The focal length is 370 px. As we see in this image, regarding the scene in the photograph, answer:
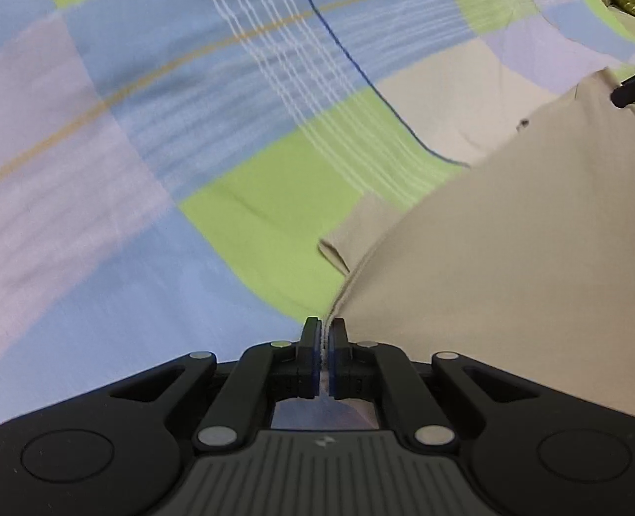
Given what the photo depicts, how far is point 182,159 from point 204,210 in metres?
0.033

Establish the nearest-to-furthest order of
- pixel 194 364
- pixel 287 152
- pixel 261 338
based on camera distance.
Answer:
1. pixel 194 364
2. pixel 261 338
3. pixel 287 152

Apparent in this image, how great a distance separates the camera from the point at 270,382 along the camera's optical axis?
8.9 centimetres

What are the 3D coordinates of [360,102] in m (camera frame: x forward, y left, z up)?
(0.258, -0.032, 0.116)

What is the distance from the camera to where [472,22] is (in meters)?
0.314

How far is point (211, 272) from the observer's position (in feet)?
0.652

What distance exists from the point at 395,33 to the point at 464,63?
0.260 feet

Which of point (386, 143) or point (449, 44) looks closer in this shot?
point (386, 143)

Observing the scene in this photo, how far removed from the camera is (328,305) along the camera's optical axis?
0.193 m

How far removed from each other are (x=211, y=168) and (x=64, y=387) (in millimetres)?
152

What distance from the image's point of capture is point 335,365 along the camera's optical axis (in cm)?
10.3

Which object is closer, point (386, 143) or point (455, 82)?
point (386, 143)

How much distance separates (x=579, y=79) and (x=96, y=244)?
0.462 metres

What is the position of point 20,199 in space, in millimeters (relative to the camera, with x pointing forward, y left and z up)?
(148, 160, 29)

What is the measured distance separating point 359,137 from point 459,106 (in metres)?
0.111

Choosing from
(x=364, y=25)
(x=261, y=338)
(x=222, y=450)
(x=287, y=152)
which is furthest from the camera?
(x=364, y=25)

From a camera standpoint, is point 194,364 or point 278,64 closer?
point 194,364

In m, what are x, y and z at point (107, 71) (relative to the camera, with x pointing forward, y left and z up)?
(0.168, 0.122, 0.105)

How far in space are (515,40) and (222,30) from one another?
335 millimetres

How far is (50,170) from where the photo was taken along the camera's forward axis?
157 mm

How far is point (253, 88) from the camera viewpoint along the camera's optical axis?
0.220 metres

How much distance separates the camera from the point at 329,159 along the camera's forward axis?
0.779ft

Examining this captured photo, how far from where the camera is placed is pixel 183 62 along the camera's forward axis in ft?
0.634
